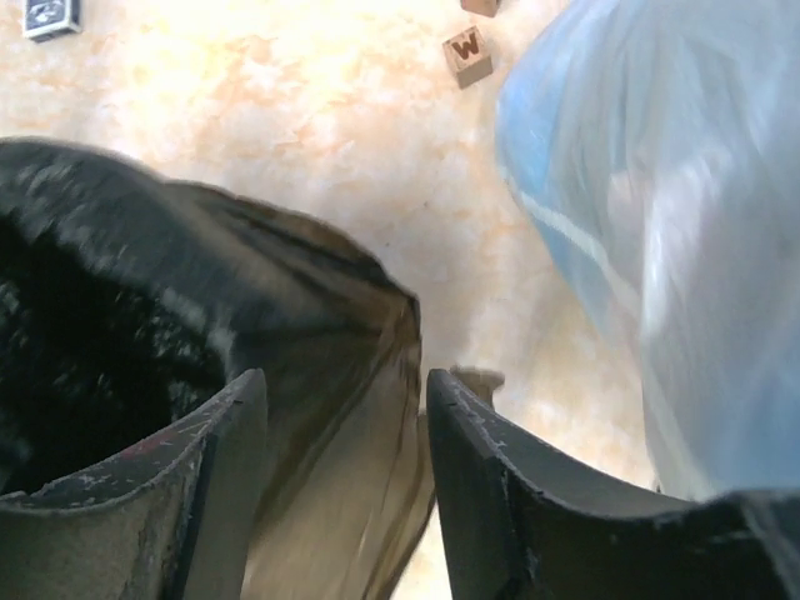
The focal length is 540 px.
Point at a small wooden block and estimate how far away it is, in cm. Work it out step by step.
Location: (468, 55)
Edge pixels: (456, 34), (479, 80)
Span in pixels = √((479 - 456)² + (80 - 34)²) = 51 px
Real span ≈ 4.0 cm
Depth = focal length · real span / span in pixels = 540 · 4.0 / 51 = 42.4 cm
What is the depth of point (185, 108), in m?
0.541
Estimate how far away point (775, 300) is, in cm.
13.7
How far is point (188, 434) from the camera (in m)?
0.095
